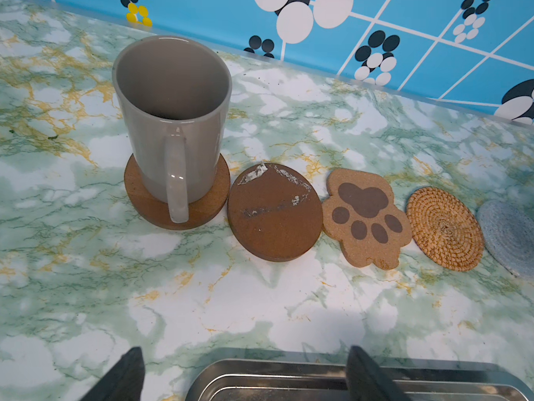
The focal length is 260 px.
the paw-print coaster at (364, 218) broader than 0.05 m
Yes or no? Yes
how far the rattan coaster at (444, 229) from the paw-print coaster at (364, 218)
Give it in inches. About 4 in.
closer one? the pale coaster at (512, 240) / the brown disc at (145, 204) The brown disc sits closer.
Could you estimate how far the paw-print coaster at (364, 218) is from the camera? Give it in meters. Maybe 0.31 m.
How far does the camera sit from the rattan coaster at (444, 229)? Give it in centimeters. The depth is 33 cm.
